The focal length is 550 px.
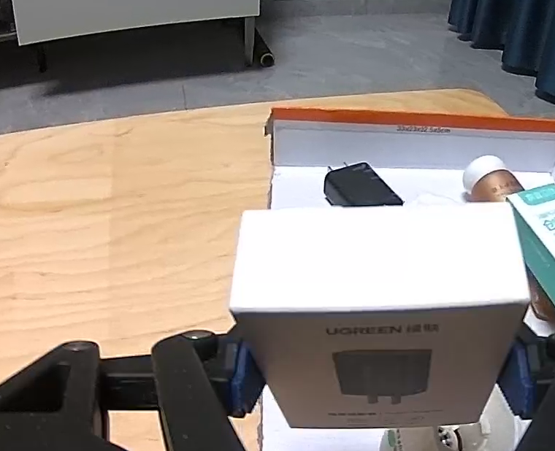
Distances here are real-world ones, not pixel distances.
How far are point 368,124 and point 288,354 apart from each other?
0.949ft

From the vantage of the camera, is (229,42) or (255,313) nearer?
(255,313)

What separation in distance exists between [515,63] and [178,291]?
1446mm

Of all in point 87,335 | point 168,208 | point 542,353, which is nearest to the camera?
point 542,353

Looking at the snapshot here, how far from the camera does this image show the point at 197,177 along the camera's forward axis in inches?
15.67

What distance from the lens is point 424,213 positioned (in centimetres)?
10.6

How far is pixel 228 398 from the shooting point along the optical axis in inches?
4.20

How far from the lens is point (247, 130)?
1.473ft

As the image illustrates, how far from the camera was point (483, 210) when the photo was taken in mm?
103

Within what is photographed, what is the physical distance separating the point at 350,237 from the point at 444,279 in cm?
2.0

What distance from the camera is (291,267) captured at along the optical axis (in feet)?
0.346

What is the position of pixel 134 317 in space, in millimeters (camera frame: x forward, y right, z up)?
(297, -81, -52)

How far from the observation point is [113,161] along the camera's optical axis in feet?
1.365

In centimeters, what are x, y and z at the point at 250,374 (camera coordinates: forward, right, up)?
(11.5, -0.6, -3.2)

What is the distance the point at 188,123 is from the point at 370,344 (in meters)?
0.380

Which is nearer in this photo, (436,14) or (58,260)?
(58,260)

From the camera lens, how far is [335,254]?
10.5cm

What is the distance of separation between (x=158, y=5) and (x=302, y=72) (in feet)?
1.438

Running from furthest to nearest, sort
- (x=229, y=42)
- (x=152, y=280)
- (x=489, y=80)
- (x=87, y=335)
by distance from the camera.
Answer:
(x=229, y=42) → (x=489, y=80) → (x=152, y=280) → (x=87, y=335)

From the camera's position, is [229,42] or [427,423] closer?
[427,423]

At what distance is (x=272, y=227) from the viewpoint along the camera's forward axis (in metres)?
0.111

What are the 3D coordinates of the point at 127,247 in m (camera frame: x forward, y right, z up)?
(0.342, -0.097, -0.015)

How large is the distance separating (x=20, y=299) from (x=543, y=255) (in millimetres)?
297
